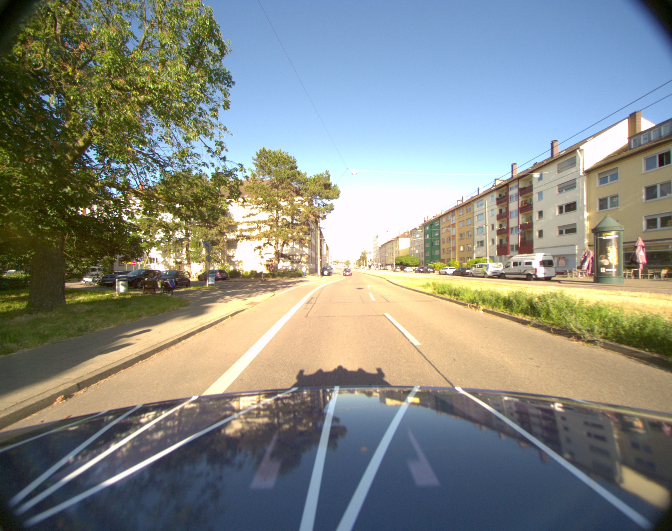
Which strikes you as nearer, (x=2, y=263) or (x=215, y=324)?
(x=215, y=324)

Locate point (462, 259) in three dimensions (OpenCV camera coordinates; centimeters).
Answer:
(2976, -204, 5596)

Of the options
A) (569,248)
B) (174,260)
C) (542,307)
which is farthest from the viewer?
(174,260)

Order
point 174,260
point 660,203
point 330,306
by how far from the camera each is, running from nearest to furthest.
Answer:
1. point 330,306
2. point 660,203
3. point 174,260

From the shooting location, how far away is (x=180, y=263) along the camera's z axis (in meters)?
47.1

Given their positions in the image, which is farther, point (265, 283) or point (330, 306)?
point (265, 283)

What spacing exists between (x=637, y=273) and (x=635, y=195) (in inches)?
324

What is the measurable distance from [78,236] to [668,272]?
142ft

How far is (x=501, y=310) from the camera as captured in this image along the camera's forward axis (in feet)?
22.9

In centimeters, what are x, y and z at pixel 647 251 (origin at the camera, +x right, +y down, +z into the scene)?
(2994, -165, 2278)

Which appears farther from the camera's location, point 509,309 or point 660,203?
point 660,203

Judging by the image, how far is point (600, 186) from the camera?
87.7 ft

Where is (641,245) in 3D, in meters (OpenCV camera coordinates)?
(27.58, -2.06, 21.41)

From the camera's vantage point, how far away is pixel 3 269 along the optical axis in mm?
13092

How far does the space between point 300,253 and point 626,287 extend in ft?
134

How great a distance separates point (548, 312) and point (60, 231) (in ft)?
47.4

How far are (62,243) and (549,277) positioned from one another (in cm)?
3420

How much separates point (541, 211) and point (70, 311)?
4844 centimetres

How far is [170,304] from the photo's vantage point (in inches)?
373

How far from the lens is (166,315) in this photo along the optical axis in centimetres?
781

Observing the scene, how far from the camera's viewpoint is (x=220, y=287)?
2024cm

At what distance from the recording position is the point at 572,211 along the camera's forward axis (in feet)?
97.0

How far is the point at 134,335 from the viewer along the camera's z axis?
571cm
